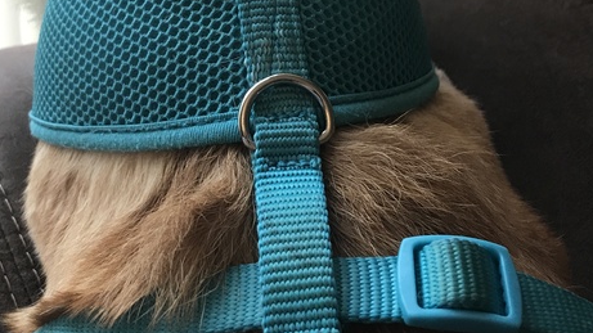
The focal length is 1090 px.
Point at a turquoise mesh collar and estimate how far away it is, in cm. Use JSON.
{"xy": [189, 36], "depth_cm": 27.5}
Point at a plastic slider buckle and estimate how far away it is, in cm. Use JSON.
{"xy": [457, 315], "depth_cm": 24.6}
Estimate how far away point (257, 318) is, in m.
0.248
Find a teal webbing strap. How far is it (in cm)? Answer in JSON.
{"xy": [286, 175], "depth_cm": 26.4}
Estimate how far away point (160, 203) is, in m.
0.275
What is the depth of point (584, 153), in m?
0.373
